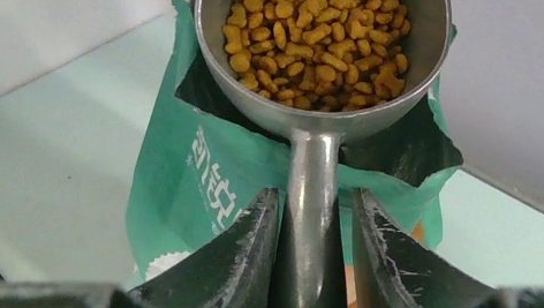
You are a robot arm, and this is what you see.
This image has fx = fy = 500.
The spot at pixel column 289, row 243 and the spot at pixel column 110, row 171: which of them is farther from the lens?
The spot at pixel column 110, row 171

Estimate the true distance between the spot at pixel column 50, row 279 and the spot at pixel column 488, row 2. Roughly is fine.
56 centimetres

Range to the spot at pixel column 477, row 147? Roughly is fine.
68 centimetres

Which is further off, the spot at pixel column 518, row 171 or the spot at pixel column 488, row 2?
The spot at pixel column 518, row 171

In this picture, how far from the camera is the spot at pixel column 362, row 128? Roughly is fine.
14 centimetres

